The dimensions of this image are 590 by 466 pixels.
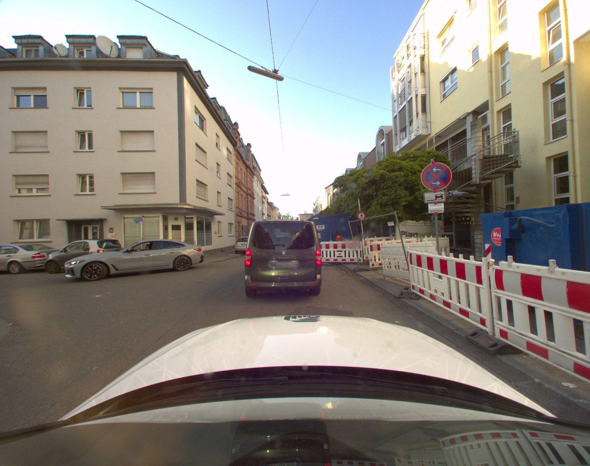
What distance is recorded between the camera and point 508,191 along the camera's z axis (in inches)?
414

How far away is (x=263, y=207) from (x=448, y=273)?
5273 cm

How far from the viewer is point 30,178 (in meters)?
14.1

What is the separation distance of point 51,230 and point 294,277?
1799 cm

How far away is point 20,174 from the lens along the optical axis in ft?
45.7

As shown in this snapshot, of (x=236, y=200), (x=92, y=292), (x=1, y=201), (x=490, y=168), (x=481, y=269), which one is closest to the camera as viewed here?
(x=481, y=269)

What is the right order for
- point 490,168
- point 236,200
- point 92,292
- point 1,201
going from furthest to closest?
point 236,200 > point 1,201 > point 490,168 > point 92,292

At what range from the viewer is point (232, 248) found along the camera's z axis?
24947 mm

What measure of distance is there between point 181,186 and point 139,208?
2.78 meters

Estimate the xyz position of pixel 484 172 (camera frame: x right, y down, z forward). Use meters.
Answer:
(7.33, -2.33, 8.75)

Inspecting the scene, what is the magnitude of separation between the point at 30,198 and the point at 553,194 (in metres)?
27.3

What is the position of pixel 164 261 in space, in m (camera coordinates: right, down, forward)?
(-5.74, 1.23, 9.37)

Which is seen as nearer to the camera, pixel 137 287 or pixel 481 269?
pixel 481 269

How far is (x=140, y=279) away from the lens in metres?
7.93

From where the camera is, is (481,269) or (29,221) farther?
(29,221)

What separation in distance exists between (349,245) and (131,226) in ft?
45.2

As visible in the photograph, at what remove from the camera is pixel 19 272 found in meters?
10.6

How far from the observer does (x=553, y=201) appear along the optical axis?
27.8 feet

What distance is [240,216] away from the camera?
2848 centimetres

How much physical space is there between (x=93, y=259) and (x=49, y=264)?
4.70m

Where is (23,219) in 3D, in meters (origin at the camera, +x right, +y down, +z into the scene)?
(-17.35, -0.74, 13.89)

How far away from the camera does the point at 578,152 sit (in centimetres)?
757
